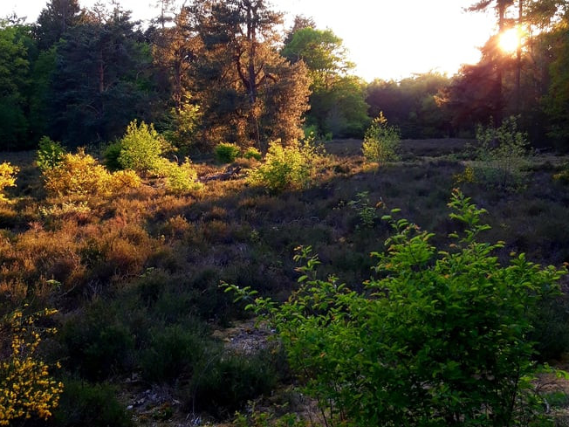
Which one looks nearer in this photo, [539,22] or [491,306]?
[491,306]

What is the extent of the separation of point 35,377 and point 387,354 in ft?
8.49

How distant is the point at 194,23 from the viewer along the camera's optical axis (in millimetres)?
32304

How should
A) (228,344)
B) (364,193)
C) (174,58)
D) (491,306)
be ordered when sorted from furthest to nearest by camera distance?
(174,58) > (364,193) > (228,344) > (491,306)

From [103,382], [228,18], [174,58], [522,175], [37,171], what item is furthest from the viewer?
[174,58]

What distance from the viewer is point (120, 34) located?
37.2m

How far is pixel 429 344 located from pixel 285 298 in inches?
150

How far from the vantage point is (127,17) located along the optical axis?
39.5 metres

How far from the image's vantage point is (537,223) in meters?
8.86

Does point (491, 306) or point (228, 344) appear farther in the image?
point (228, 344)

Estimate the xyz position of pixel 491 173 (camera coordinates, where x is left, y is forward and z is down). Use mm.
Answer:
(-6126, 13785, -1188)

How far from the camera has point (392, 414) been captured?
2334 mm

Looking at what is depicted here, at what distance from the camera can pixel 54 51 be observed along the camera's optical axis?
43.8 metres

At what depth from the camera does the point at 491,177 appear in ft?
45.4

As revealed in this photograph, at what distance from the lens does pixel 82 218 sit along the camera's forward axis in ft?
32.1

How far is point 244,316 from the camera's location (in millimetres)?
5890

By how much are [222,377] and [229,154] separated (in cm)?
2151

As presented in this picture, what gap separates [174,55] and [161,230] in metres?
29.6

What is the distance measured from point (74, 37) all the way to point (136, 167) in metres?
26.9

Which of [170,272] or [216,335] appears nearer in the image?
[216,335]

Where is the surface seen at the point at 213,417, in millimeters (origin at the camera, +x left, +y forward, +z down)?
(572, 3681, 1641)

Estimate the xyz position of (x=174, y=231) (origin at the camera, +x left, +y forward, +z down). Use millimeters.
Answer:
(2134, 8897, 357)

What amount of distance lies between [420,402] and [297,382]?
79.8 inches
